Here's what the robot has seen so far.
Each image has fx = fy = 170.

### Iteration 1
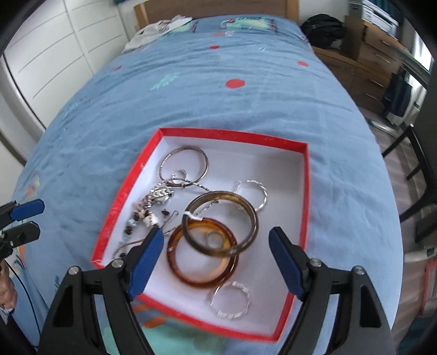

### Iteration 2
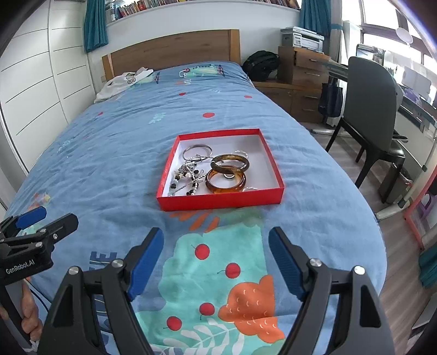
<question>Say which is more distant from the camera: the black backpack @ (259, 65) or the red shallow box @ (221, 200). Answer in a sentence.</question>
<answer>Comparing the black backpack @ (259, 65) with the red shallow box @ (221, 200), the object at greater depth is the black backpack.</answer>
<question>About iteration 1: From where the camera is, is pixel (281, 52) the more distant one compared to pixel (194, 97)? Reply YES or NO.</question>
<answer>YES</answer>
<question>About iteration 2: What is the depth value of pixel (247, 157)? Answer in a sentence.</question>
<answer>Looking through the camera, pixel (247, 157) is about 14.4 inches away.</answer>
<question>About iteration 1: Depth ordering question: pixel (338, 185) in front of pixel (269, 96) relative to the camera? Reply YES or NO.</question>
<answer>YES</answer>
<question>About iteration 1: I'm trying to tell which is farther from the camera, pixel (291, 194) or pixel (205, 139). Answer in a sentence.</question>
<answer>Comparing pixel (205, 139) and pixel (291, 194), the more distant object is pixel (205, 139).</answer>
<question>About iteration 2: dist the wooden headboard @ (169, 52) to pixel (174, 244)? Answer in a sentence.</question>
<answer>As the crow flies, the wooden headboard @ (169, 52) to pixel (174, 244) is 73.9 inches.</answer>
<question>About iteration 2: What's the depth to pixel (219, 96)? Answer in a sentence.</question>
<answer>In camera coordinates, pixel (219, 96) has a depth of 28.9 inches.</answer>
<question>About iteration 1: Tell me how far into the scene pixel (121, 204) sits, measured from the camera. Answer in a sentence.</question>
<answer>Along the camera's viewing axis, pixel (121, 204) is 7.2 inches out.</answer>
